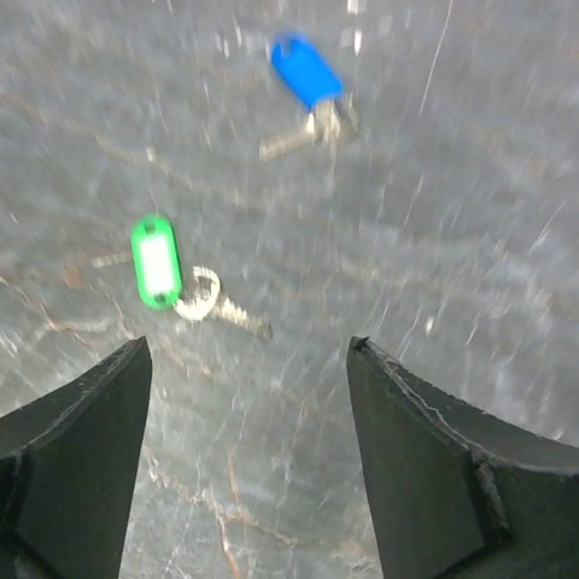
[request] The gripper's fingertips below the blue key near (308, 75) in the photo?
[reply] Yes.
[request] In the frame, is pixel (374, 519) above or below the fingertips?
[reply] In the frame, pixel (374, 519) is below the fingertips.
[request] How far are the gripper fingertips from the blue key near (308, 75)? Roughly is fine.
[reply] Around 18 cm to the blue key near (308, 75).
